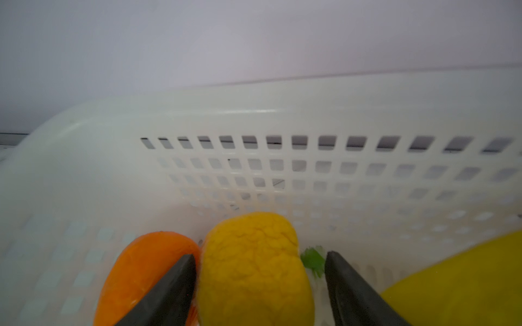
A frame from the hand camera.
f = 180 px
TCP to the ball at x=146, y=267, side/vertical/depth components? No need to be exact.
left 54 millimetres, down 0 millimetres, back 3 millimetres
